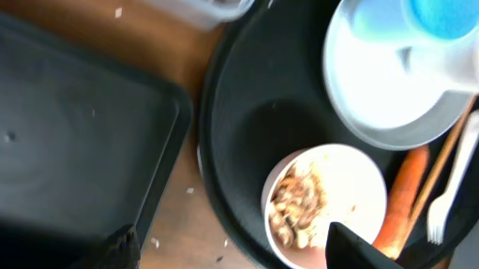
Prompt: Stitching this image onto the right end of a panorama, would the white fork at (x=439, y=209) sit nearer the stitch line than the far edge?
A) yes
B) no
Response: B

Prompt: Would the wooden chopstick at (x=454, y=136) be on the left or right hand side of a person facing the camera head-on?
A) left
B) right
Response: A

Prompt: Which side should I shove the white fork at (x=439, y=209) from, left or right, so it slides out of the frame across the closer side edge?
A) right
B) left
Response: B

